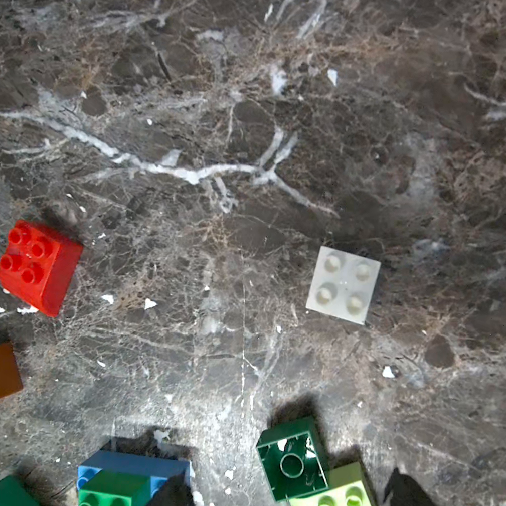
(1) What is the camera-frame offset (left/right, up/down, forward/back) of the dark green brick at (291, 459) relative to the white brick at (343, 284)?
Solution: left: 2.7 cm, then down: 9.1 cm, then forward: 1.6 cm
(2) if the fingers only open to 5.8 cm, is the white brick at (343, 284) too wide for them?
Solution: no
